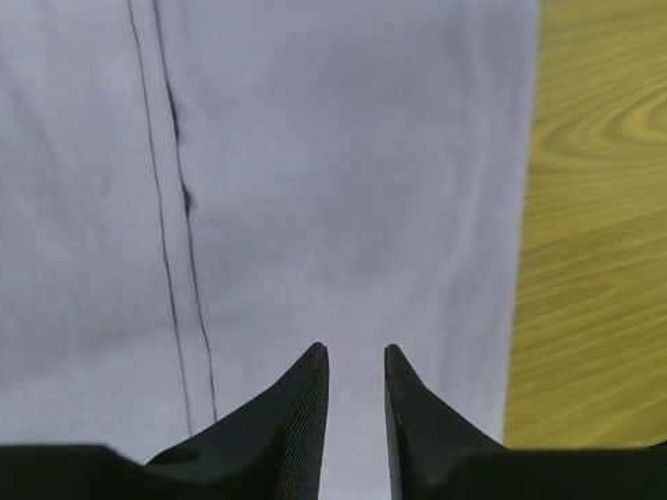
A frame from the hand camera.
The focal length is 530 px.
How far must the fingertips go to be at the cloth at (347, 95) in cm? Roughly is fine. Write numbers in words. Nine centimetres.
